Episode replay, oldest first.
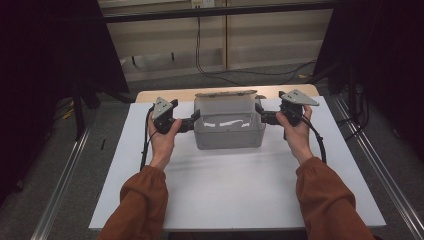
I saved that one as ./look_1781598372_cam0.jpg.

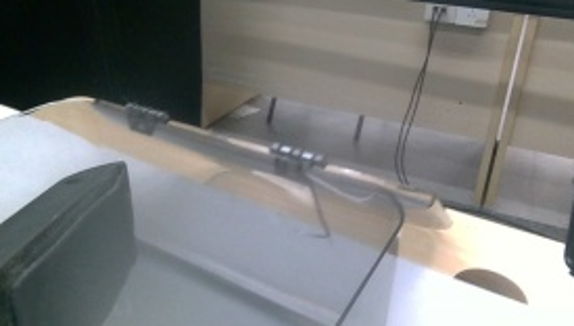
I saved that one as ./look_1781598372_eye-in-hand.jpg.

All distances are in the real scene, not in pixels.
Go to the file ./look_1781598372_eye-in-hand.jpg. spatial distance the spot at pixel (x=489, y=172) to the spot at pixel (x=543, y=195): 0.9ft
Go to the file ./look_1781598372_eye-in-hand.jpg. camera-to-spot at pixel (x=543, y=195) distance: 5.0ft
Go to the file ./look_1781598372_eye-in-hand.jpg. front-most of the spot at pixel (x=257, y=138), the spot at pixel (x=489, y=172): the spot at pixel (x=489, y=172)
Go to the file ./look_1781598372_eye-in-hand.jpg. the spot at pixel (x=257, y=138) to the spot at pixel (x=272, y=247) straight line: 5.4ft
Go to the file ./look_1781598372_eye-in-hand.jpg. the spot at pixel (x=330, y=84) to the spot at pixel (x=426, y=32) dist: 1.2ft
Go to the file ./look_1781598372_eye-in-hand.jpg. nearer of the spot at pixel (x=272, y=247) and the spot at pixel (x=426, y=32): the spot at pixel (x=272, y=247)
